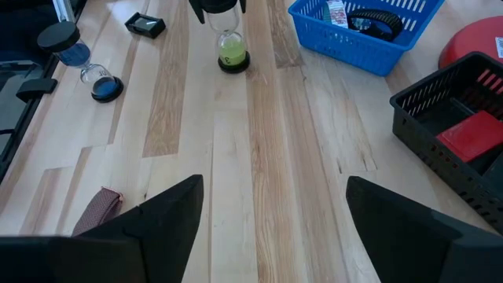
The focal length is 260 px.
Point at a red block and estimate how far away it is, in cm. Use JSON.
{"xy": [470, 137], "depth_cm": 24.6}
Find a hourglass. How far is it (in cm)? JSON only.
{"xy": [58, 40], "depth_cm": 28.6}
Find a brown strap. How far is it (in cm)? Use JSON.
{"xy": [102, 211], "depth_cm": 25.6}
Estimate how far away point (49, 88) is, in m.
0.391
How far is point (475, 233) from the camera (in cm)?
6.1
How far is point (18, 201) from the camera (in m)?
0.303
